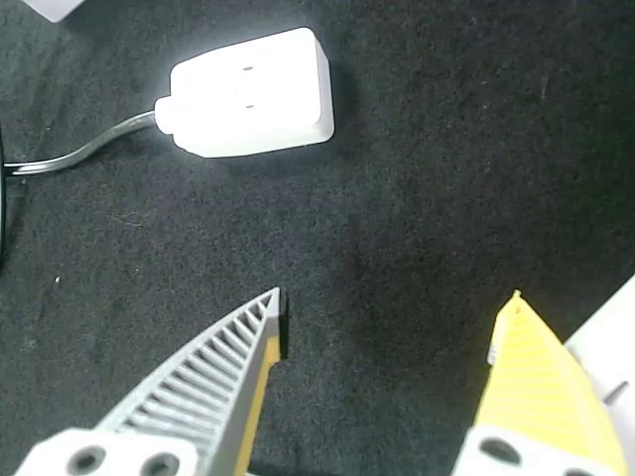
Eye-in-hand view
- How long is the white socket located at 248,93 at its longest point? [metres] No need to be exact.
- My estimate is 0.05 m.
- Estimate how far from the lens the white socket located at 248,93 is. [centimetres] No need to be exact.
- 12 cm or so.
